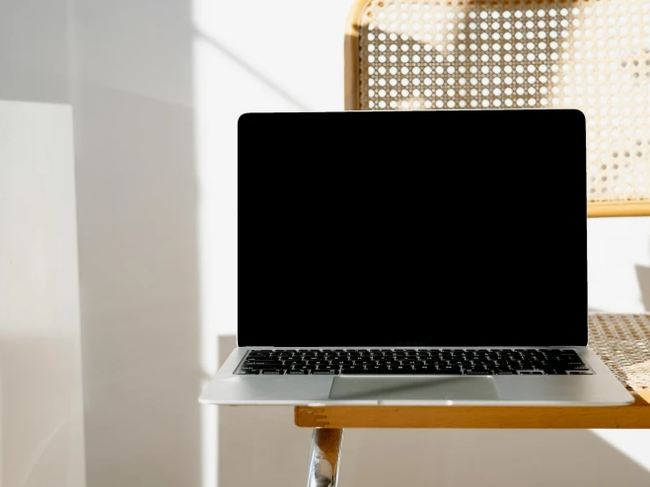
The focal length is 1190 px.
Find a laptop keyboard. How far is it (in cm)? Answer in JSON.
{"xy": [413, 361], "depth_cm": 95.9}
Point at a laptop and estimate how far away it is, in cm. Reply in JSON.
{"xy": [413, 260], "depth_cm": 103.1}
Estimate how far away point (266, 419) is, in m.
1.49
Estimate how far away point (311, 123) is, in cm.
103.4
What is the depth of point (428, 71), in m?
1.19
